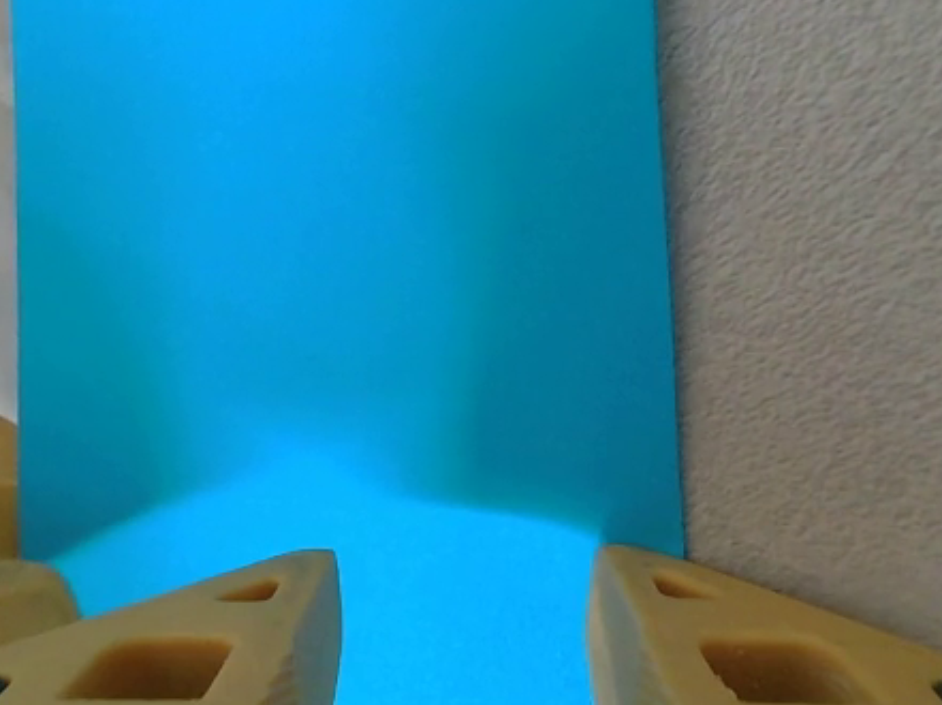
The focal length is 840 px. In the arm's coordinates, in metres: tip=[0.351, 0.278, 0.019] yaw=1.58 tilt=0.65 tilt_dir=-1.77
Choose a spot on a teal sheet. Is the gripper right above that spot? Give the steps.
Teal sheet: at (344, 276)
Spot straight below the gripper: (498, 561)
Error right in the image ≈ -0.021 m
Error up in the image ≈ 0.031 m
Image right, in the arm's axes = (cos(yaw), sin(yaw)) = (cos(1.58), sin(1.58)) = (-0.009, 1.000)
Image up, in the arm's axes = (-sin(yaw), cos(yaw)) = (-1.000, -0.009)
Move = error right × image right + error up × image up = -0.021 × (-0.009, 1.000) + 0.031 × (-1.000, -0.009) = (-0.031, -0.021) m
Goal = tip + move = (0.351, 0.278) + (-0.031, -0.021) = (0.320, 0.257) m
Distance to move = √((-0.031)² + (-0.021)²) = 0.037 m
Lined up (within 0.02 m)? 0.037 ≥ 0.02, so no
